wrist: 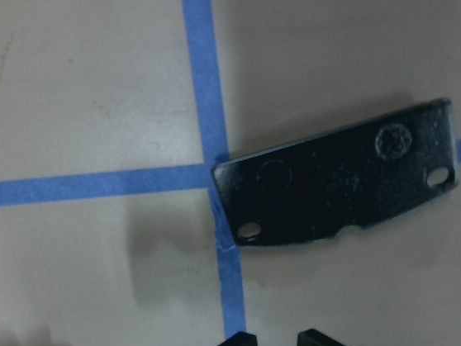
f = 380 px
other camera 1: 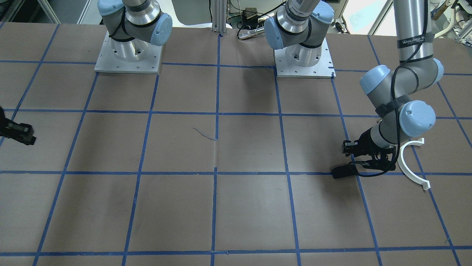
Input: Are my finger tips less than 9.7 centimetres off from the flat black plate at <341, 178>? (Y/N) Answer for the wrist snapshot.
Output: Y
